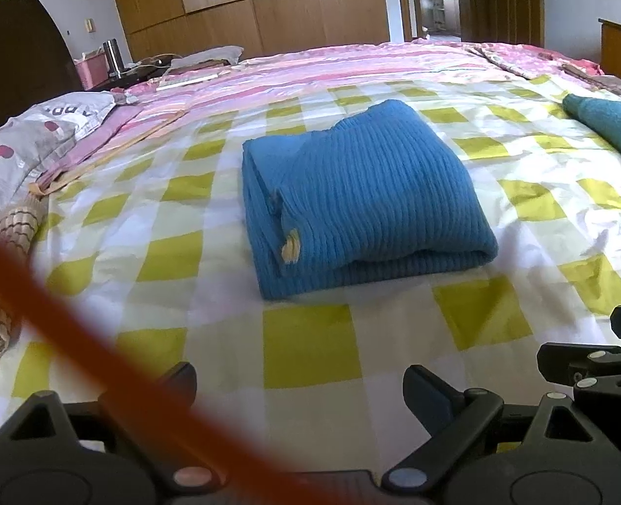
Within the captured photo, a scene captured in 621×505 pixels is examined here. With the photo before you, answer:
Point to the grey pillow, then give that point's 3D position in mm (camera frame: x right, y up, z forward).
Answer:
[16,149], at (-513, 198, 475)

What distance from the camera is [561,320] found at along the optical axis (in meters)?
0.191

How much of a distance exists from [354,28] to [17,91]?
193.7 cm

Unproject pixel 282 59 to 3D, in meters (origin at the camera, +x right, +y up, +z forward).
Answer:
(-0.091, 0.662, 1.131)

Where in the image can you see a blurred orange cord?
(51, 305)

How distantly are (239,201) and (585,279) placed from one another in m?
0.310

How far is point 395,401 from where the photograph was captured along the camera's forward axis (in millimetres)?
175

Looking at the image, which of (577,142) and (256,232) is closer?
(256,232)

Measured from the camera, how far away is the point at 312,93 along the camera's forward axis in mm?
650

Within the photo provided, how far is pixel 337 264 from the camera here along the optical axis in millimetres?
218

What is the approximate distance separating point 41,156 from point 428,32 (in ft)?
17.368

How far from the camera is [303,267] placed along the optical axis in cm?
21.4

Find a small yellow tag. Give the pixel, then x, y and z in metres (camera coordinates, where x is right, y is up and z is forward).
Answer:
(291, 250), at (-0.011, 0.001, 0.214)

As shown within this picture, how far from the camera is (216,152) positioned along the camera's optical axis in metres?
0.460

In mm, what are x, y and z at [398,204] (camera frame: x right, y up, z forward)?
(57, 31, 231)

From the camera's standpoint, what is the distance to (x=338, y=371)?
19.4 cm

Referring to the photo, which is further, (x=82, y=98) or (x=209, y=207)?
(x=82, y=98)

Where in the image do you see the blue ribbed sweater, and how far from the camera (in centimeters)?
(359, 198), 23.9 centimeters

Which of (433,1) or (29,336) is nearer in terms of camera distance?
(29,336)

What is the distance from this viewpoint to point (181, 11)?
5.995ft

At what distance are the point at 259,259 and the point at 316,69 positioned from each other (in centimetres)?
77.5
